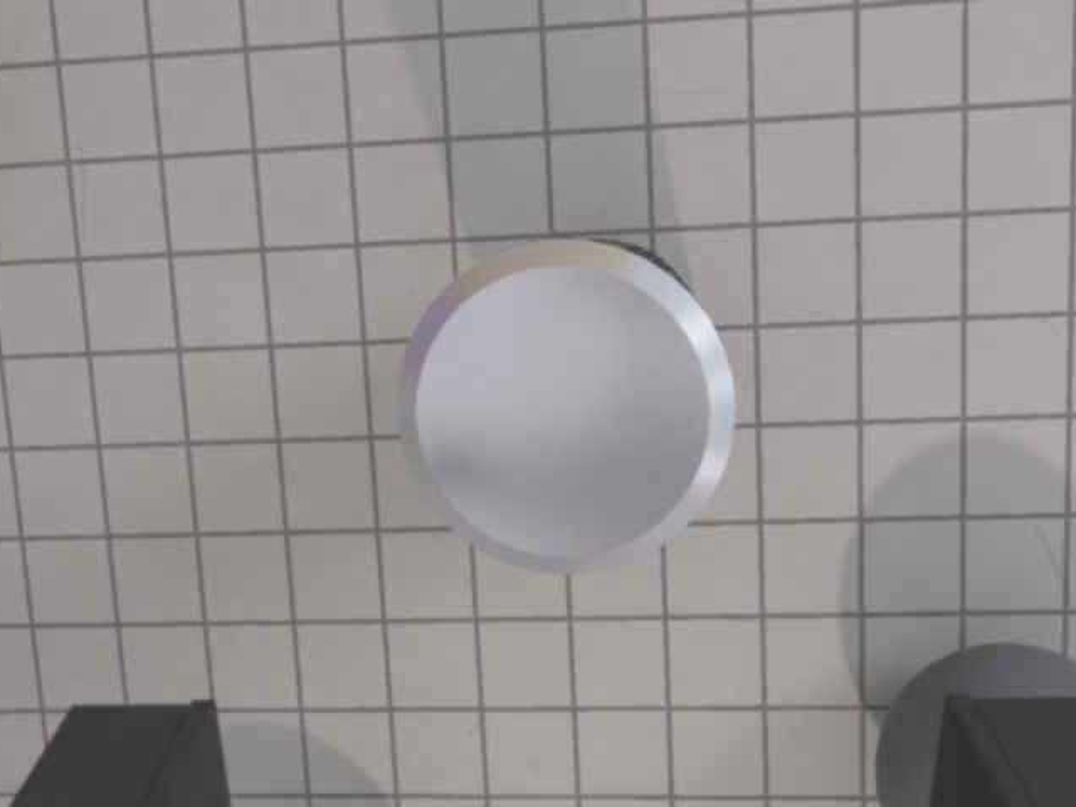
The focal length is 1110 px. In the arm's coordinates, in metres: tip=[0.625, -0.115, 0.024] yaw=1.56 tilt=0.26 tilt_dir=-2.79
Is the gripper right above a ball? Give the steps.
Ball: at (994, 678)
Where the gripper would land: (608, 560)
Gap right in the picture ~ 0.087 m
Gap up in the picture ~ -0.053 m
Picture right, in the arm's axes = (cos(yaw), sin(yaw)) = (cos(1.56), sin(1.56)) = (0.011, 1.000)
Picture up, in the arm's axes = (-sin(yaw), cos(yaw)) = (-1.000, 0.011)
Move = gap right * picture right + gap up * picture up = 0.087 * (0.011, 1.000) + (-0.053) * (-1.000, 0.011) = (0.054, 0.086) m
Goal = tip + move = (0.625, -0.115) + (0.054, 0.086) = (0.679, -0.029) m
Length of the move = sqrt(0.054**2 + 0.086**2) = 0.102 m
Lined up (within 0.02 m)? 0.102 >= 0.02, so no
